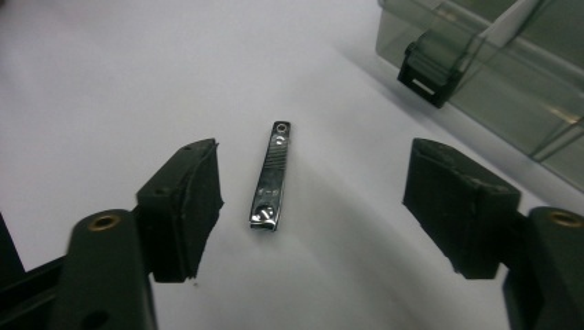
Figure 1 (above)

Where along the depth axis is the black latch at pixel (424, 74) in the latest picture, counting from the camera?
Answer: ~138 millimeters.
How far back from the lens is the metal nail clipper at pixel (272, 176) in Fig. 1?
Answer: ~140 millimeters.
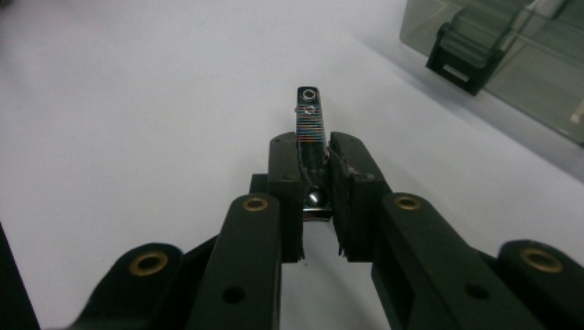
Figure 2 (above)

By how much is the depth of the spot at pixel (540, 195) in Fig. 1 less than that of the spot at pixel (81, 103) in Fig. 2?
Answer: 39 millimeters.
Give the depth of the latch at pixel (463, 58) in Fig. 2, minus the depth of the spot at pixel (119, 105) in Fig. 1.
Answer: -51 millimeters.
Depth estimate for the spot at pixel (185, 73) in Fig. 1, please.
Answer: ~179 millimeters.
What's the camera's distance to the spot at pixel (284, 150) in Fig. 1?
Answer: ~147 millimeters.
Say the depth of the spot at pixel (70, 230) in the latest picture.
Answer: ~133 millimeters.
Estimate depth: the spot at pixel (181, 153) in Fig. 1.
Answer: ~89 millimeters.
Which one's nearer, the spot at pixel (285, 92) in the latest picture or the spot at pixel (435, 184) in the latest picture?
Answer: The spot at pixel (435, 184) in the latest picture.
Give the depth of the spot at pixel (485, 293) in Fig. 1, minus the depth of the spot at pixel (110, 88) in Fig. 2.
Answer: -55 millimeters.
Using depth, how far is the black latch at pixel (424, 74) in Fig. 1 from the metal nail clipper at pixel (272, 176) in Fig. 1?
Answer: ~85 millimeters.
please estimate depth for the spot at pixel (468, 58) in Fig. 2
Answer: ~122 millimeters.
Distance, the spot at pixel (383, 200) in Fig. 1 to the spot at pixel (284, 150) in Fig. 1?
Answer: ~52 millimeters.
